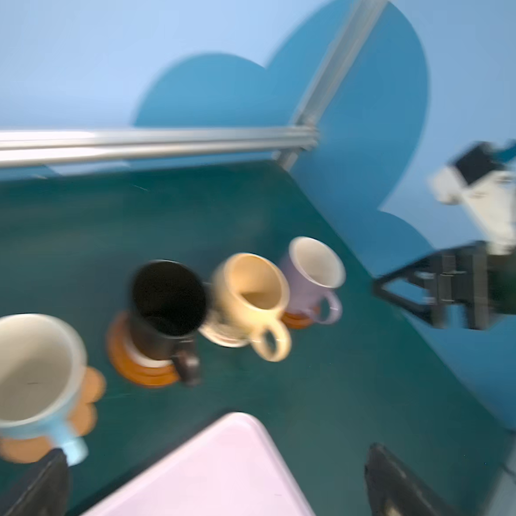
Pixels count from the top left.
### Guess how far the lilac cup @ column 316, row 258 is from the lens. In meters, please. Use a full sentence.
Seen from the camera, the lilac cup @ column 316, row 258 lies at a depth of 0.454 m.

### Is the target, the lilac cup @ column 316, row 258, left or right of where the fingers are? Use a full sentence.
Relative to the end effector, the lilac cup @ column 316, row 258 falls on the right.

### right of the claw: the brown wooden coaster @ column 152, row 377? (yes/no)
no

### What's the left-right separation from the fingertips to the black cup @ column 170, row 298, in meters? Use a full sentence.
The sideways correction needed to align the end effector with the black cup @ column 170, row 298 is 0.053 m left.

### Along the approach axis, how far is the black cup @ column 170, row 298 ahead of the jaws, in meters? Use a full sentence.
The forward offset of the black cup @ column 170, row 298 from the gripper's fingertips along the tool axis is 0.259 m.

